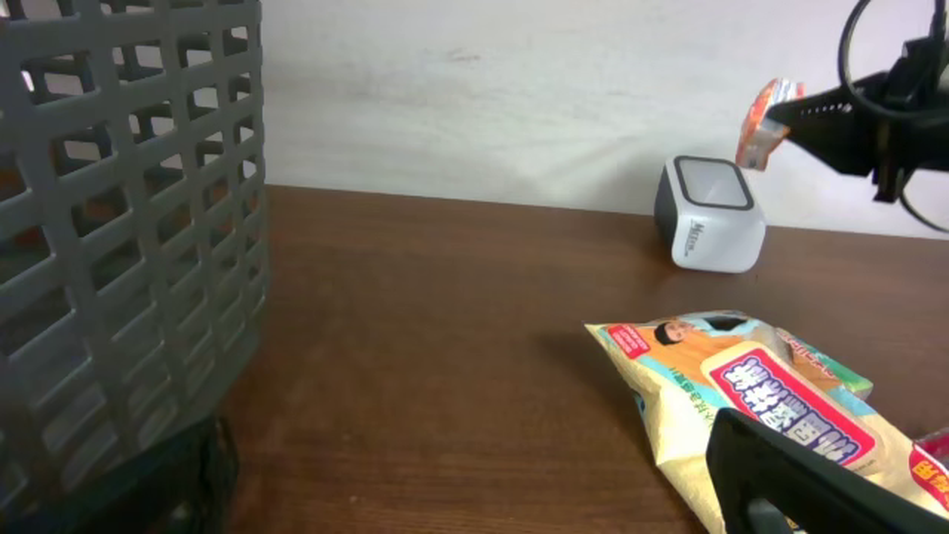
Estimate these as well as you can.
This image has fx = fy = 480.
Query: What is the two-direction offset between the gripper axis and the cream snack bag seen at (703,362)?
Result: 14.7cm to the right, then 11.9cm down
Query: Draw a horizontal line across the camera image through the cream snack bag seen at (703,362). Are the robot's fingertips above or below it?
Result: below
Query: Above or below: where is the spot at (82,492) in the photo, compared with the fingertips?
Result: below
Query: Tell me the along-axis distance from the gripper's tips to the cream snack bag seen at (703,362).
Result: 18.0cm
